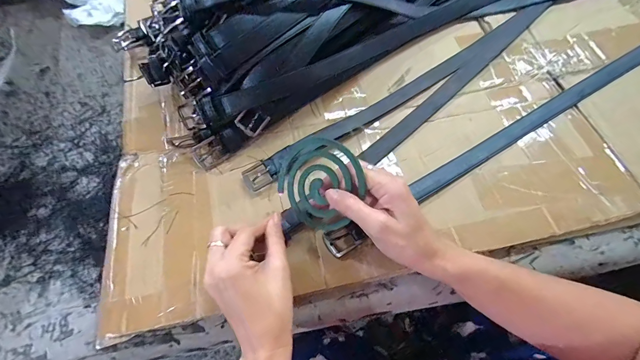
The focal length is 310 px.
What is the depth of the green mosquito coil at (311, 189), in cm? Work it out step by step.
Endpoints: (346, 147), (299, 221)
Physical size ≈ 8.7 cm
Size in pixels = √((346 − 299)² + (221 − 147)²) = 88 px
Distance from the camera = focal length × physical size / size in pixels = 310 × 8.7 / 88 = 30.6 cm
